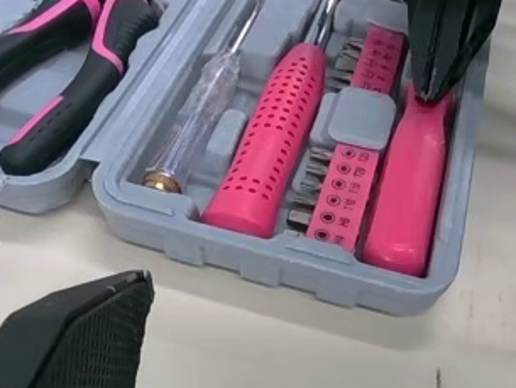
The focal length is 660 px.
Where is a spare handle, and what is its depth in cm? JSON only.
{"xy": [410, 187], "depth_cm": 22.7}
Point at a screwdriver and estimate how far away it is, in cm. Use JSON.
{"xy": [208, 100], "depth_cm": 24.9}
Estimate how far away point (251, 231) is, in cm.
21.2
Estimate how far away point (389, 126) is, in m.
0.247
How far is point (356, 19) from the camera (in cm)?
29.3
